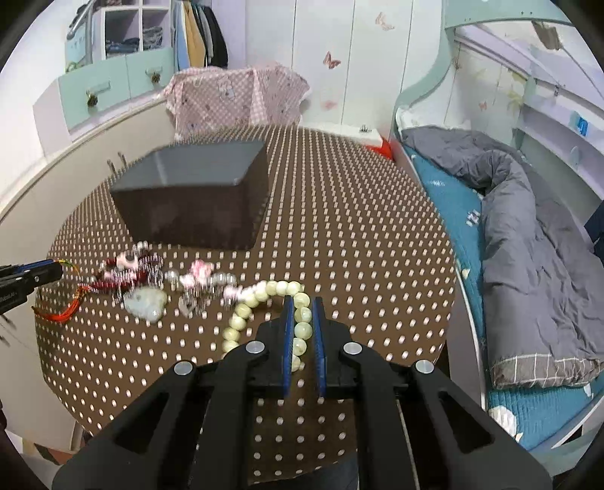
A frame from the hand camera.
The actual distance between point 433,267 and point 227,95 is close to 1080 mm.
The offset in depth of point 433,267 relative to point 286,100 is -980 mm.
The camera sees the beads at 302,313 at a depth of 125 mm.
